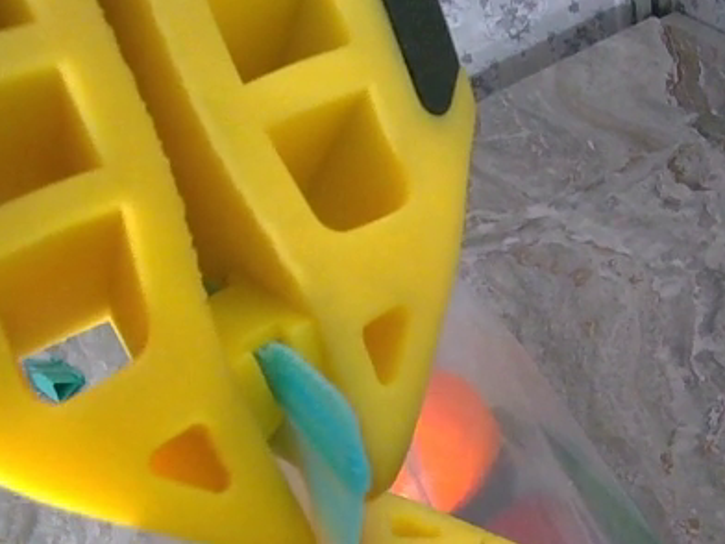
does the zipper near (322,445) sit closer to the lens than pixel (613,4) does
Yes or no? yes
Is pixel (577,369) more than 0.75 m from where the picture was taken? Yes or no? no
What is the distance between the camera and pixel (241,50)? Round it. About 0.06 m from the camera.
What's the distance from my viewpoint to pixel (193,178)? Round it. Around 0.06 m.
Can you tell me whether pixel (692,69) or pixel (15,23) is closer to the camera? Pixel (15,23) sits closer.
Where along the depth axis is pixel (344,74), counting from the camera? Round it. Estimated at 0.06 m.
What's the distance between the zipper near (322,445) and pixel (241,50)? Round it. Roughly 0.03 m.
